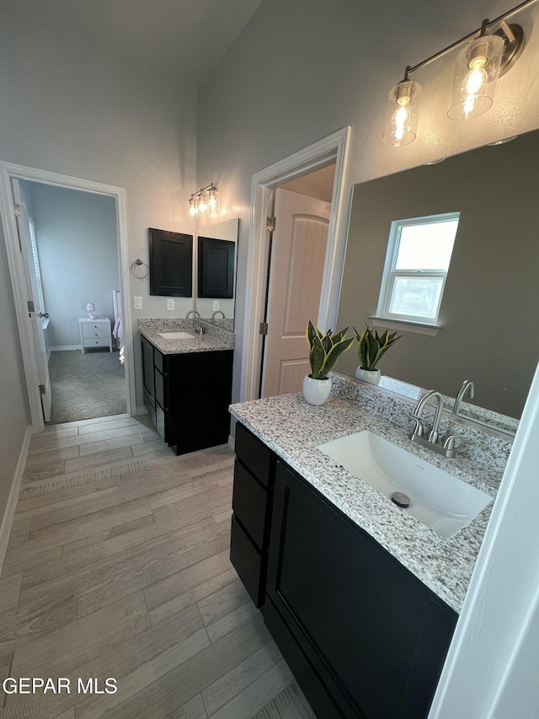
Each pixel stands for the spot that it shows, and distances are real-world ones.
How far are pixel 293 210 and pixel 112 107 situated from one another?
1750 mm

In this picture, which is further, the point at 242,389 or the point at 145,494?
the point at 242,389

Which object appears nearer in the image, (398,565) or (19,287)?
(398,565)

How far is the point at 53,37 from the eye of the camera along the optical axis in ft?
6.68

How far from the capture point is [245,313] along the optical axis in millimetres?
2209

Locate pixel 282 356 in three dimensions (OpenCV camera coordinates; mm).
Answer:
(107, -21, 2348)

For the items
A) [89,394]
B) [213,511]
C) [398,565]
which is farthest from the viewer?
[89,394]

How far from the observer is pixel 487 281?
946 mm

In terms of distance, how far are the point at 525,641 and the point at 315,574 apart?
0.66 m

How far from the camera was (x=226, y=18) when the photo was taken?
1.87 m

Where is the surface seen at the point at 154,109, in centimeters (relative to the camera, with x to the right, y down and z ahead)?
(-99, -216, 247)

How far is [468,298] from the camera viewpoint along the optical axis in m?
0.99

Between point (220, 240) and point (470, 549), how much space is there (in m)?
2.49

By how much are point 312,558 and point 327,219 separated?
2.31 meters

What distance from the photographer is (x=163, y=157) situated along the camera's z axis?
260 cm

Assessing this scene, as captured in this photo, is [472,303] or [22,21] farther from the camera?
[22,21]

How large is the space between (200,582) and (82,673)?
0.49 meters

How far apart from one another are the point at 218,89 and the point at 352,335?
7.85 feet

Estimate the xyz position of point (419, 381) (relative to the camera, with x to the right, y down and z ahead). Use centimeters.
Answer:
(61, 9, 116)

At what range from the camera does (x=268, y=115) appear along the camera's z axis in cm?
179

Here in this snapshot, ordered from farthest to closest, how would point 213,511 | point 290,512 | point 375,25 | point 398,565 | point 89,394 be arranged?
point 89,394 → point 213,511 → point 375,25 → point 290,512 → point 398,565

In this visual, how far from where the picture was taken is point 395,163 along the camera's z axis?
1.14m

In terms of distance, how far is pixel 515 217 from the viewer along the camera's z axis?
0.88 m
